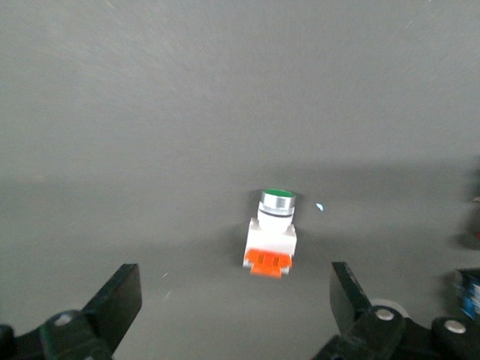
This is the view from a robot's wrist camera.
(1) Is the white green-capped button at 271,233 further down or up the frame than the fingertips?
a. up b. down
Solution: a. up
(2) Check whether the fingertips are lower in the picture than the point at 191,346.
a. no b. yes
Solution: a. no
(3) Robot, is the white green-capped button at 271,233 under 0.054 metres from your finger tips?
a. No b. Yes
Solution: a. No
